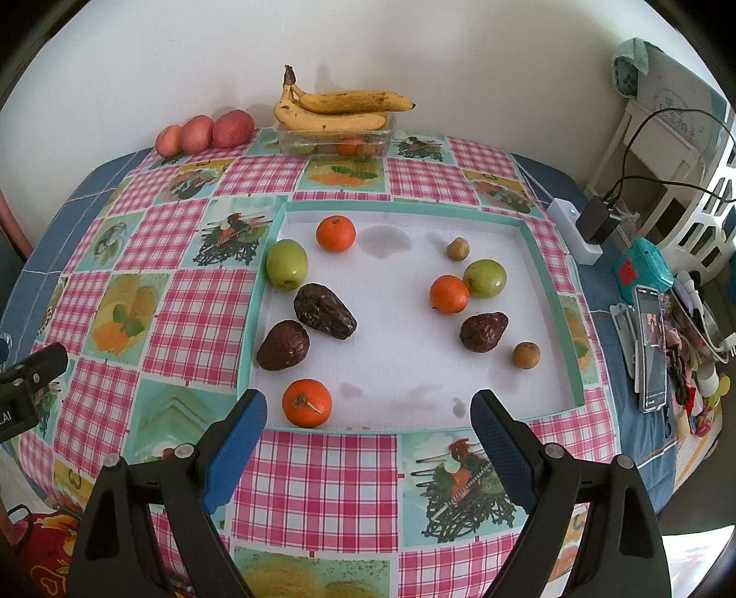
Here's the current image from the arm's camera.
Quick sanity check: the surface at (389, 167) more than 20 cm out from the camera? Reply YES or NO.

YES

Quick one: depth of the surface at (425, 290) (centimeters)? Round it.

27 cm

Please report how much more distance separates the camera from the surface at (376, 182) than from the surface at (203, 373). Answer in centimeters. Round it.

13 cm

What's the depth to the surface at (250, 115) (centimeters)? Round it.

39 cm

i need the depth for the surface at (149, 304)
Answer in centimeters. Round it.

25 cm

